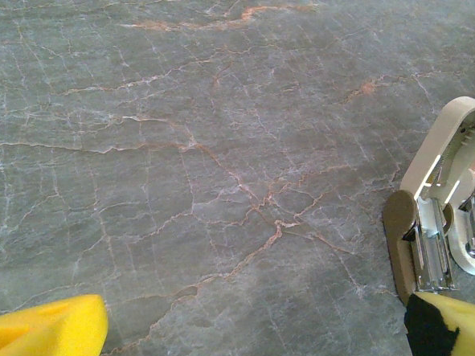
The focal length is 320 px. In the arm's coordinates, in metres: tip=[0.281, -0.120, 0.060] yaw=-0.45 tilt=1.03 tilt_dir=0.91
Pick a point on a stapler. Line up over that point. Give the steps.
Stapler: at (437, 218)
Where the gripper would land: (218, 332)
Error right in the image ≈ 0.115 m
Error up in the image ≈ 0.058 m
Image right, in the arm's axes = (cos(yaw), sin(yaw)) = (cos(-0.45), sin(-0.45)) = (0.900, -0.435)
Image up, in the arm's axes = (-sin(yaw), cos(yaw)) = (0.435, 0.900)
Move = error right × image right + error up × image up = 0.115 × (0.900, -0.435) + 0.058 × (0.435, 0.900) = (0.129, 0.002) m
New position = tip + move = (0.281, -0.120) + (0.129, 0.002) = (0.410, -0.118) m
Length of the move = √(0.129² + 0.002²) = 0.129 m
Lined up before the move (within 0.02 m)? 0.129 ≥ 0.02, so no
